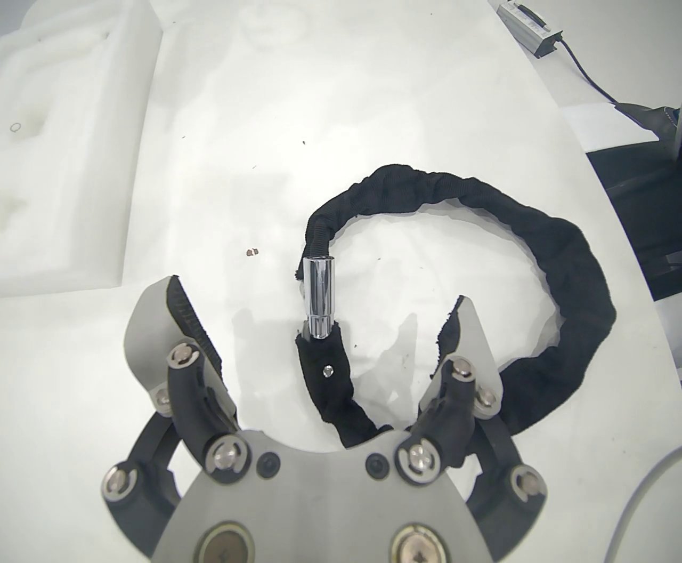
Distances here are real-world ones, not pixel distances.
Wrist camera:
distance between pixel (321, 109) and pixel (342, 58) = 6.5cm
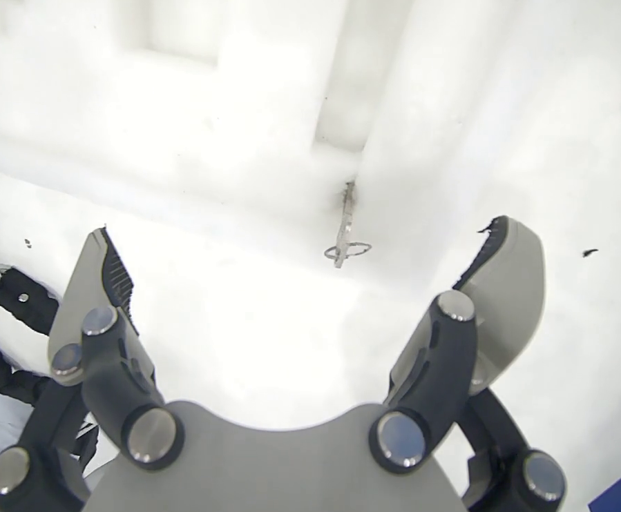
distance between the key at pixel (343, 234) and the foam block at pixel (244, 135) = 6.4cm
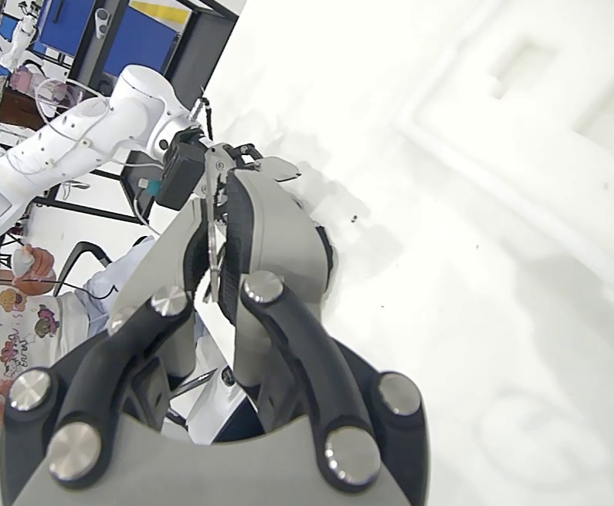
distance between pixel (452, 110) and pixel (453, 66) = 4.7cm
